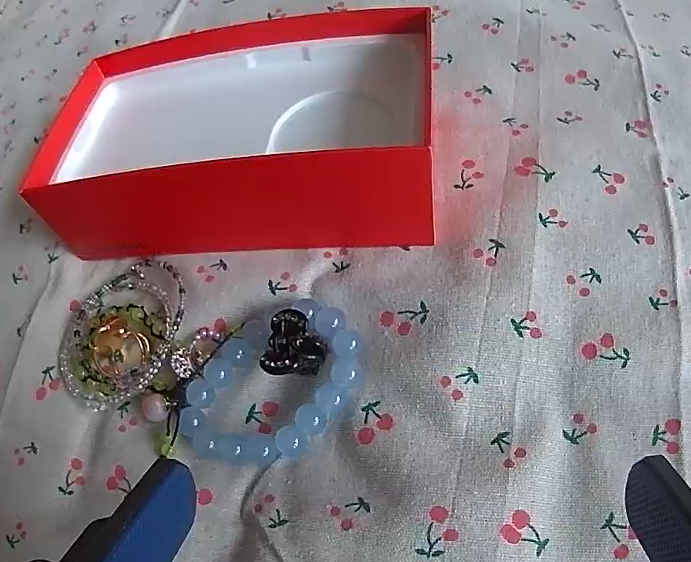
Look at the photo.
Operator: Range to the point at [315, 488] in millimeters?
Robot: 171 millimeters
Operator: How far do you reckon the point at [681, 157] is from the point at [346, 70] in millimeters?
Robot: 166 millimeters
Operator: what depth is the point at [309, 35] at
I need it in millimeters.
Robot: 223 millimeters
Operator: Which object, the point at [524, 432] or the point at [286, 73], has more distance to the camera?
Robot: the point at [286, 73]
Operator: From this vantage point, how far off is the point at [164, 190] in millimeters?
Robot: 190 millimeters
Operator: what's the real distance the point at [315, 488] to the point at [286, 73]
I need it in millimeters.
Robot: 178 millimeters
